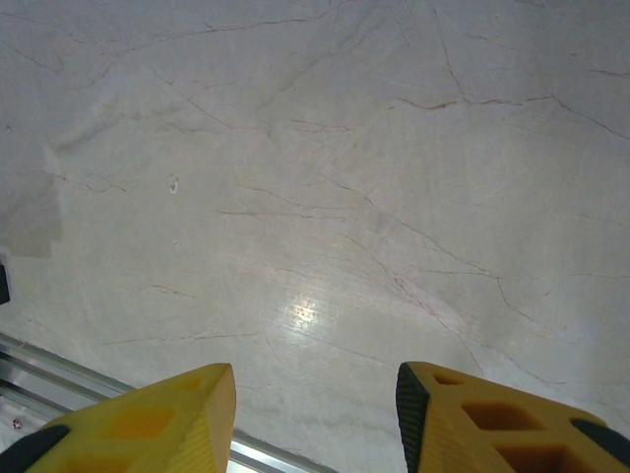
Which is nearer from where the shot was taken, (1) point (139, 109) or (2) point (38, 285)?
(1) point (139, 109)

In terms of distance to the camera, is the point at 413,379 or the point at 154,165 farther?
the point at 154,165

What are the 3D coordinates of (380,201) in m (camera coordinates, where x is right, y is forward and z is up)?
(0.037, 0.202, 0.019)

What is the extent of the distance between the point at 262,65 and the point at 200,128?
5.1cm

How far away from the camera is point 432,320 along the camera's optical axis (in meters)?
0.210

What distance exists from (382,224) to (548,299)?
3.50 inches

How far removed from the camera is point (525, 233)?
0.184 m

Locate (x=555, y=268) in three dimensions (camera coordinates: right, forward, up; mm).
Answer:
(118, 184, -15)

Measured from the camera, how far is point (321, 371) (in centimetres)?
24.0

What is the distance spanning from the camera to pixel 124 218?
0.840 feet

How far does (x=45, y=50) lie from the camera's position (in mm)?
241

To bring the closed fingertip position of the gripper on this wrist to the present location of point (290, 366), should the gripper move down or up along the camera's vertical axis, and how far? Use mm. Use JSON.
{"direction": "down", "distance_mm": 46}

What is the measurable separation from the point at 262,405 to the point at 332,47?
8.79 inches

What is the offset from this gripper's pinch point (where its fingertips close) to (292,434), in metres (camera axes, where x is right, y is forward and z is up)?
(-0.013, 0.167, -0.097)

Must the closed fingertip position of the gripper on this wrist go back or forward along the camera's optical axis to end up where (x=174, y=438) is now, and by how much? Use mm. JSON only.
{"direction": "back", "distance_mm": 34}

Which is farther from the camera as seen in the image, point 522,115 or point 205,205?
point 205,205

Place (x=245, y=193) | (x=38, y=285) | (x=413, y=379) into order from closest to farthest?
(x=413, y=379) < (x=245, y=193) < (x=38, y=285)

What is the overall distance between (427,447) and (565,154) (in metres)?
0.155

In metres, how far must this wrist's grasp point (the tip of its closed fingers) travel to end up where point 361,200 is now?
0.127

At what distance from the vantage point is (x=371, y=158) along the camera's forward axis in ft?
0.647

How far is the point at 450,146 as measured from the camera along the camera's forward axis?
0.185m

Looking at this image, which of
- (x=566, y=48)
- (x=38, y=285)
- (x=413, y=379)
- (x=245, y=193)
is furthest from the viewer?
(x=38, y=285)

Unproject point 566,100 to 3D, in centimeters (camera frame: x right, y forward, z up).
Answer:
(11.1, 16.6, 6.0)

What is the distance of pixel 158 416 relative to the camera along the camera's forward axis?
70 millimetres

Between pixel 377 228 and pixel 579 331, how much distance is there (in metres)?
0.111

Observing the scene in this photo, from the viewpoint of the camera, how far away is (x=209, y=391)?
0.074 metres

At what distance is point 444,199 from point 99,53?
0.217 meters
